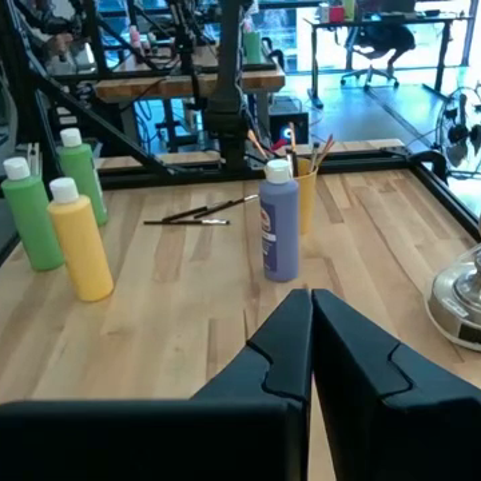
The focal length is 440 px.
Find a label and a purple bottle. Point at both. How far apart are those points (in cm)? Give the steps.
Label: at (269, 219), depth ≈ 55.0 cm
Purple bottle: at (277, 189), depth ≈ 52.7 cm
Offset in the image plane ≈ 3.7 cm
Depth offset = 55.0 − 52.7 = 2.3 cm
Straight-line distance = √(offset in the image plane² + depth offset²) = √(3.7² + 2.3²) = 4.4 cm
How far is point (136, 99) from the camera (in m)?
1.656
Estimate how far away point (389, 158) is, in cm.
91.4
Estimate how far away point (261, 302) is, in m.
0.558
